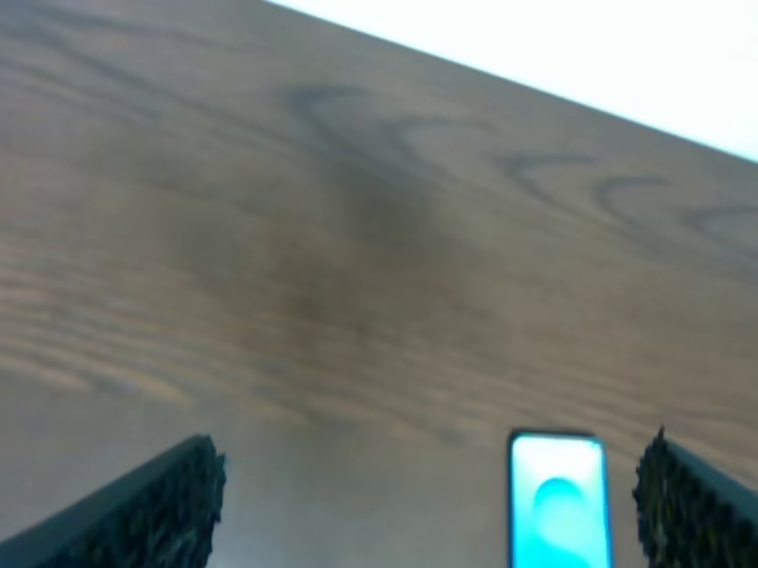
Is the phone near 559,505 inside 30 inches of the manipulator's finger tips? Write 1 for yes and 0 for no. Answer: 1
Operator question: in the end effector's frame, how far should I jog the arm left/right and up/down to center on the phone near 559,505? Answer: 3.4 inches to the right, 8.8 inches down
